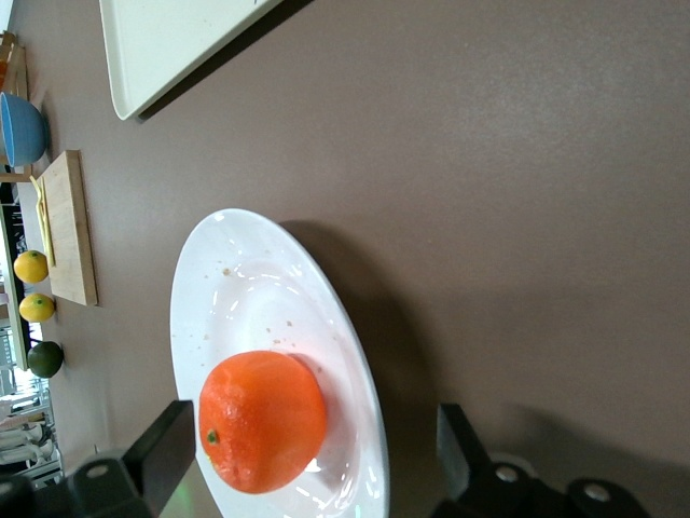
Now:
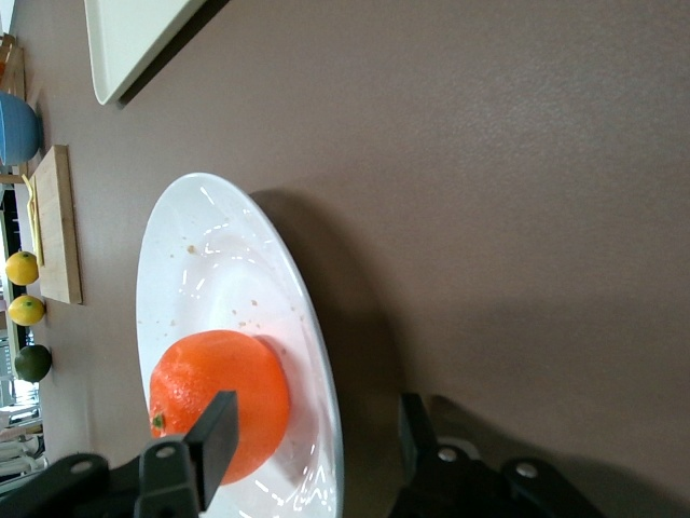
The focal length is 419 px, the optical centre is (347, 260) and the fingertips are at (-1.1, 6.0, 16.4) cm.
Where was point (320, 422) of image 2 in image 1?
[359, 433]
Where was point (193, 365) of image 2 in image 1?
[244, 388]
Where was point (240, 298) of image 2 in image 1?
[275, 318]
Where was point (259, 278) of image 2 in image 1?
[294, 302]
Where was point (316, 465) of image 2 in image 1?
[356, 472]
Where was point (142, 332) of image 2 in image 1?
[176, 345]
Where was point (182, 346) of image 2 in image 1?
[230, 369]
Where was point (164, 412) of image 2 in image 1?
[218, 430]
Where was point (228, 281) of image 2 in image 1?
[262, 302]
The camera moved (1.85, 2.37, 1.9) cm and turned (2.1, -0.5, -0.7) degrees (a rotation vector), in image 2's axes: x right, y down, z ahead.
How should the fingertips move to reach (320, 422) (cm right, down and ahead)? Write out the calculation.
Match in image 1: (359, 433)
Lens distortion: small
With the camera's turn undone = (359, 433) rotated by (-2.1, 0.5, 0.7) degrees = (361, 451)
Parallax in x = 361 − 320 = 41 px
Pixels from centre = 361 − 347 = 14 px
Depth = (focal length × move right − pixels from centre × move ahead) ÷ parallax = (419 × 1.85 − 14 × 1.9) ÷ 41 = (775.15 − 26.6) ÷ 41 = 748.55 ÷ 41 = 18.3 cm
Right of the camera = (x − centre x) × depth ÷ focal length = (320 − 347) × 18.3 ÷ 419 = -1.2 cm
Down from the camera = (y − centre y) × depth ÷ focal length = (422 − 260) × 18.3 ÷ 419 = 7.1 cm
Offset = (right, down, depth) − fingertips = (-1.2, 7.1, 18.3) − (-1.1, 6.0, 16.4) = (-0.1, 1.1, 1.9) cm
If I closed now, would that point be between the fingertips? no
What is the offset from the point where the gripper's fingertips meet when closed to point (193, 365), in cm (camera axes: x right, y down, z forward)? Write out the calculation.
Match in image 1: (244, 388)
Lens distortion: small
With the camera's turn undone = (244, 388) rotated by (-2.1, 0.5, 0.7) degrees = (245, 403)
Parallax in x = 245 − 193 = 52 px
Pixels from centre = 245 − 347 = -102 px
Depth = (focal length × move right − pixels from centre × move ahead) ÷ parallax = (419 × 1.85 − (-102) × 1.9) ÷ 52 = (775.15 − (-193.8)) ÷ 52 = 968.95 ÷ 52 = 18.6 cm
Right of the camera = (x − centre x) × depth ÷ focal length = (193 − 347) × 18.6 ÷ 419 = -6.8 cm
Down from the camera = (y − centre y) × depth ÷ focal length = (365 − 260) × 18.6 ÷ 419 = 4.7 cm
Offset = (right, down, depth) − fingertips = (-6.8, 4.7, 18.6) − (-1.1, 6.0, 16.4) = (-5.7, -1.3, 2.2) cm
If I closed now, would that point be between the fingertips? no
